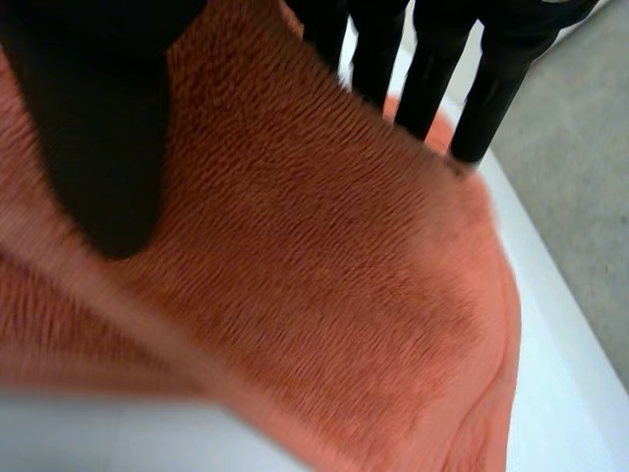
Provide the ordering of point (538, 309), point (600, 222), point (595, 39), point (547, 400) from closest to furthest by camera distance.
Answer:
point (547, 400) → point (538, 309) → point (600, 222) → point (595, 39)

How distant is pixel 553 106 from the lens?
66.9 centimetres

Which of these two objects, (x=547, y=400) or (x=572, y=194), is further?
(x=572, y=194)

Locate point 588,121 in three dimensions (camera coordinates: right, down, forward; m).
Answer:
(0.440, -0.177, 0.608)

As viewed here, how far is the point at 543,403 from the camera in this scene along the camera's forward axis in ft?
0.94

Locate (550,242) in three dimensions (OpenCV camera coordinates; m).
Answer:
(0.363, 0.014, 0.583)

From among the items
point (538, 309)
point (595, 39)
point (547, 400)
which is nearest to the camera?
point (547, 400)

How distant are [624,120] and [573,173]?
3.81 inches

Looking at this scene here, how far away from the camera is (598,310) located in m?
0.50

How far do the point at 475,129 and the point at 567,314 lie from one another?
46.2 centimetres

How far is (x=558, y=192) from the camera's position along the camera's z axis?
1.978ft

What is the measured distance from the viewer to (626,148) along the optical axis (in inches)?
21.54

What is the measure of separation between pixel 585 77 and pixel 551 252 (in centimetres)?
31.4

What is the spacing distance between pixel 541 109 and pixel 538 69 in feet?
0.31

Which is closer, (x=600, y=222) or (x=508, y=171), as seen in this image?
(x=600, y=222)

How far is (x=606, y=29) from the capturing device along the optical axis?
64.5 centimetres

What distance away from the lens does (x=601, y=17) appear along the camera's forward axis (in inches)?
25.89

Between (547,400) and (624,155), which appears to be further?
(624,155)

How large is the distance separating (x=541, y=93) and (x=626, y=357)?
0.47 metres

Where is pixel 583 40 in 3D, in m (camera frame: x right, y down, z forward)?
(0.476, -0.336, 0.671)

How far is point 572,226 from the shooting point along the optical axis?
56.5 centimetres

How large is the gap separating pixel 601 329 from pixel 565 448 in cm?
29.4

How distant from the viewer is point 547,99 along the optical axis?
2.242 feet
